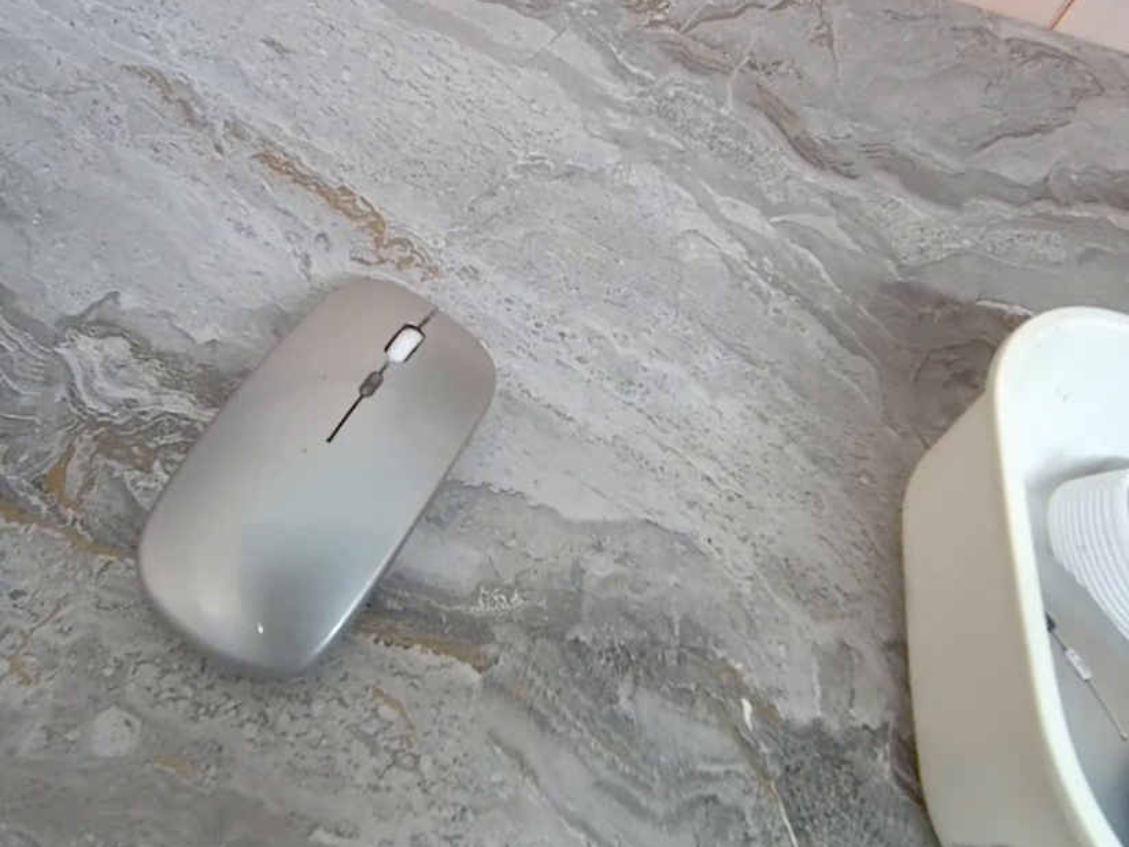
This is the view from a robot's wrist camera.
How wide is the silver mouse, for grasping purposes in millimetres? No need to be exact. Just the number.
54
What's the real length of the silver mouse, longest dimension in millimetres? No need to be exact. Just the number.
103
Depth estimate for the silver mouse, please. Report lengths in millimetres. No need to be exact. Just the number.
221
